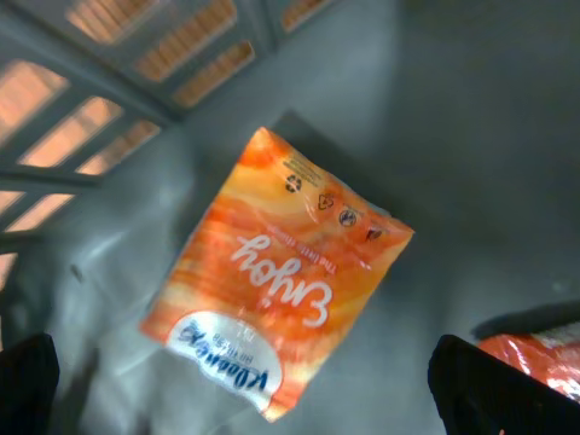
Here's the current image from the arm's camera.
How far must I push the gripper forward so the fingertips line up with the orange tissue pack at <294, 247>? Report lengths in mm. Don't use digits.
Twenty-one millimetres
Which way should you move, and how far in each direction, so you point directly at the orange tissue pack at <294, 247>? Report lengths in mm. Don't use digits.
Fifteen millimetres to the right / eighteen millimetres up
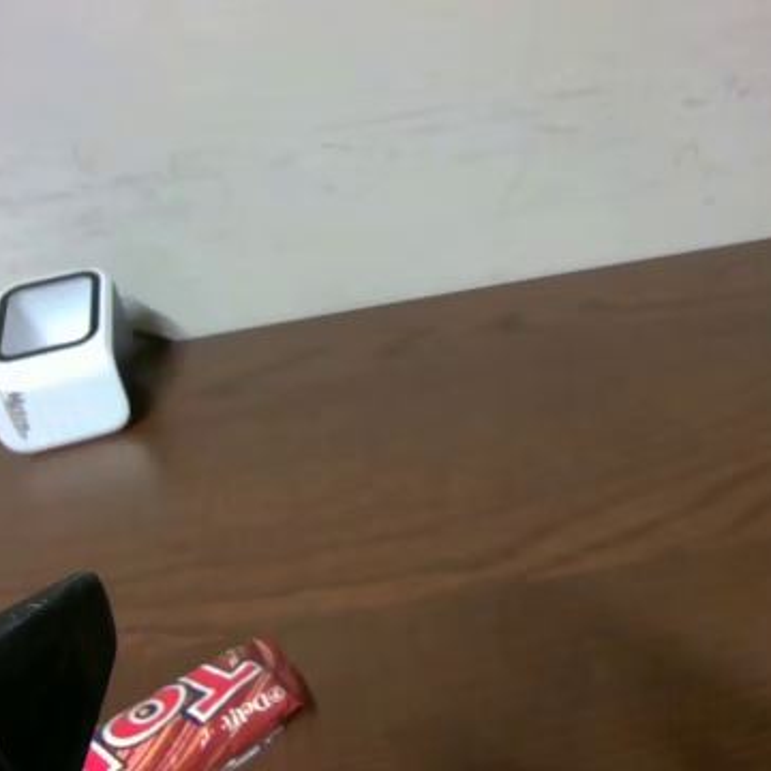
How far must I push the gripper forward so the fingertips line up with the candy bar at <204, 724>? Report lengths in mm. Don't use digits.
One hundred four millimetres
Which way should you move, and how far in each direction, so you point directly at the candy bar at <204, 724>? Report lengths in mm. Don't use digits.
Ninety millimetres to the left / one hundred forty-six millimetres down
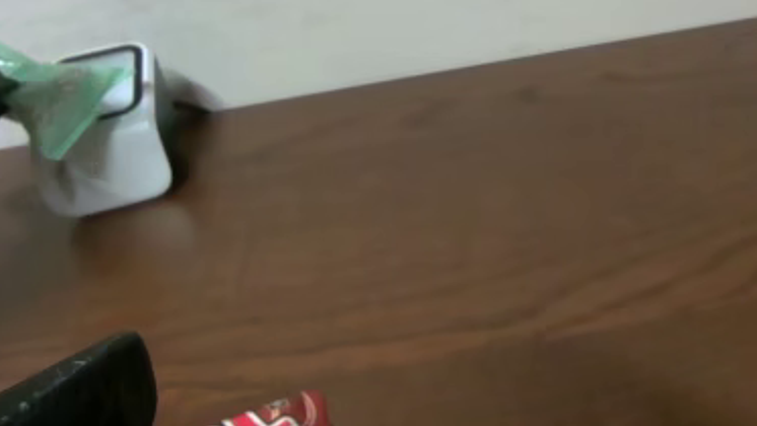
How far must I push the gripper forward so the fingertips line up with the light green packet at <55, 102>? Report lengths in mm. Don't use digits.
Three hundred twenty-five millimetres
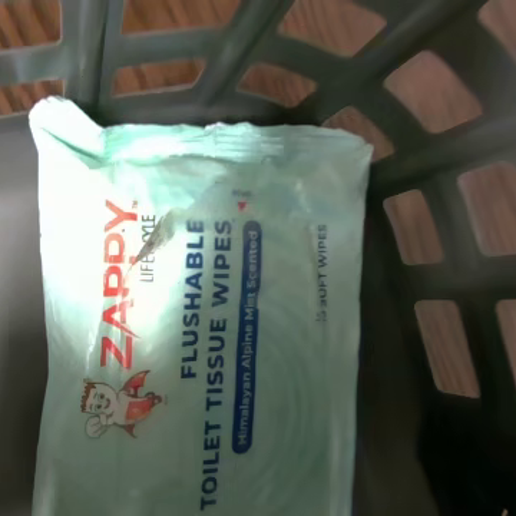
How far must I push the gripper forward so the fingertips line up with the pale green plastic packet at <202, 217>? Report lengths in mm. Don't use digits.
Twenty-two millimetres
